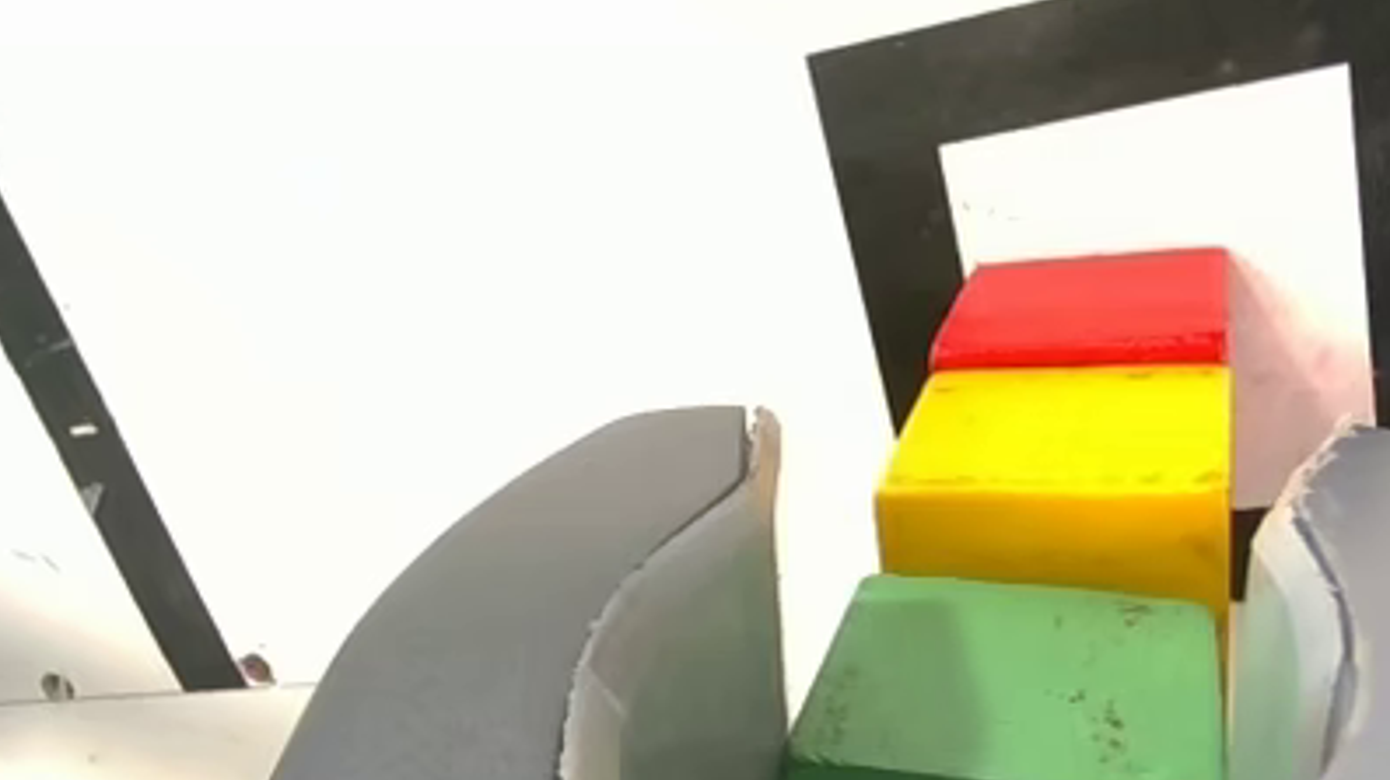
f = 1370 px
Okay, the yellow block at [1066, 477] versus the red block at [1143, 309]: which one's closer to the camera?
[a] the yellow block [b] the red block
[a]

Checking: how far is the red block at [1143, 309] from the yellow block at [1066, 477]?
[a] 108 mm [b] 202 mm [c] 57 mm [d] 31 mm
[c]

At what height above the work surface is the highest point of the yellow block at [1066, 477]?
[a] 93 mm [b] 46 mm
[a]

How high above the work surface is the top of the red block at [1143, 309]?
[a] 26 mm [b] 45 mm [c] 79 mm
[b]

